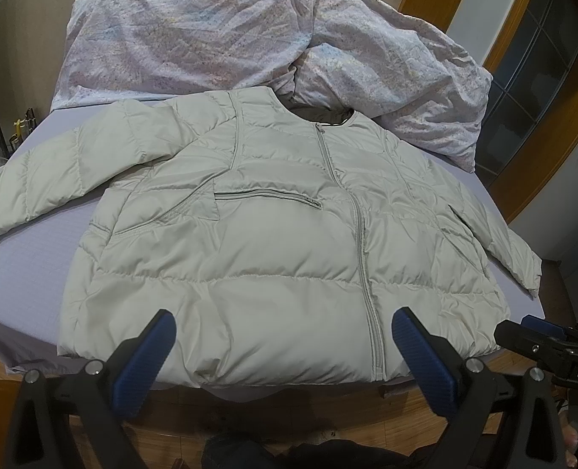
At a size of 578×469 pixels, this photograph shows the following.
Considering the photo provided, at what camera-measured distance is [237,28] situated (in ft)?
1.306

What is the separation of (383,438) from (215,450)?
650 millimetres

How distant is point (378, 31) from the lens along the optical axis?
1.391 feet

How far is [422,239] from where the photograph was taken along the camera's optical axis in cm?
32.6

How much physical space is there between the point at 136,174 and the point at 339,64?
461 mm

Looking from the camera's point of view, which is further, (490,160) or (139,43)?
(490,160)

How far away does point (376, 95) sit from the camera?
510 millimetres

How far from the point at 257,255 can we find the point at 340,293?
0.090m

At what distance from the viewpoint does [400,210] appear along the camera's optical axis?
1.190 feet

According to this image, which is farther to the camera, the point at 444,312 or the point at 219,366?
the point at 444,312

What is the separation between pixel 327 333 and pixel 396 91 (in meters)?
0.554

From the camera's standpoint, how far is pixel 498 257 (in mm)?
446

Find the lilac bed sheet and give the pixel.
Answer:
(32, 226)

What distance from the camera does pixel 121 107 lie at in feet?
1.066

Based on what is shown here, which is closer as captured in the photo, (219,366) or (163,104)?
(219,366)

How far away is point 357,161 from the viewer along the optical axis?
0.434 metres

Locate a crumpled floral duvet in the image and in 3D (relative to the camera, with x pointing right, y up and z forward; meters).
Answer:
(244, 39), at (-0.089, 0.399, 0.418)

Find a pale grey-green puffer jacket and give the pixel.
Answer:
[270,234]

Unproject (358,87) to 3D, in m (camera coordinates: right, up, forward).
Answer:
(0.155, 0.326, 0.499)

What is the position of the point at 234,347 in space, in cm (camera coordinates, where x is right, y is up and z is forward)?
(-4.4, -8.9, 19.1)
